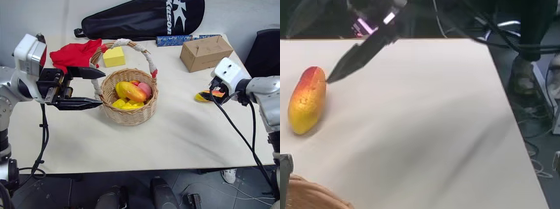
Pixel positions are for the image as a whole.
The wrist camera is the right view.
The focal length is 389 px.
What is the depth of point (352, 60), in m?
0.377
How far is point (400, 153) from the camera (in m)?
0.462
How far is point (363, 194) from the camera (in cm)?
40.8
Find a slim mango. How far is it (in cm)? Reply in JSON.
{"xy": [306, 100], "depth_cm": 50.8}
